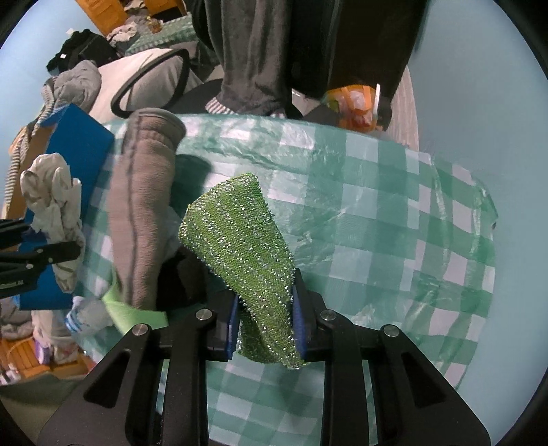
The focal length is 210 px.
Input: green-checked plastic tablecloth visible? (yes/no)
Output: Yes
Input: What's the as-the-crow-flies distance from the spot at (219, 250) to the sparkly green scouring cloth at (240, 247)?
Output: 11 mm
Input: Which one's further back, the spot at (96, 224) or the spot at (372, 163)?
Output: The spot at (96, 224)
Input: So how far away from us is the spot at (409, 136) in this picture?
Output: 539 mm
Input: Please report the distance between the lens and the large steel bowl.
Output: No large steel bowl in view
